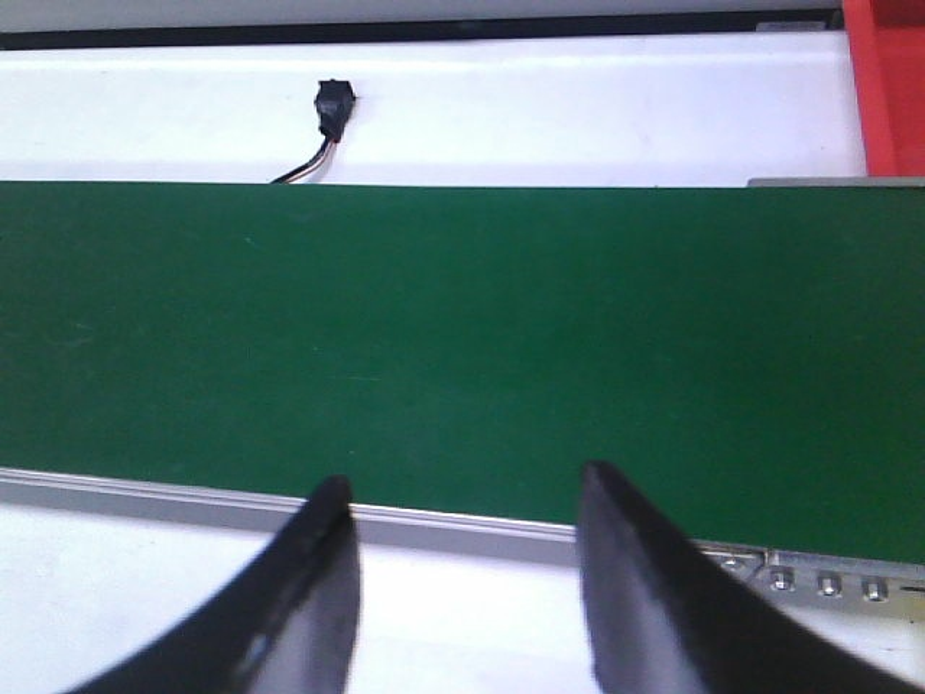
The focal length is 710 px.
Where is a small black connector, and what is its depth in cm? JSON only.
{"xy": [336, 100], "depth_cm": 44.4}
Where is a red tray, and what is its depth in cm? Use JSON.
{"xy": [885, 28], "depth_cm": 41.3}
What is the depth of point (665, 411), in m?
0.262
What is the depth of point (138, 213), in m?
0.348
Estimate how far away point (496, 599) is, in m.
0.306
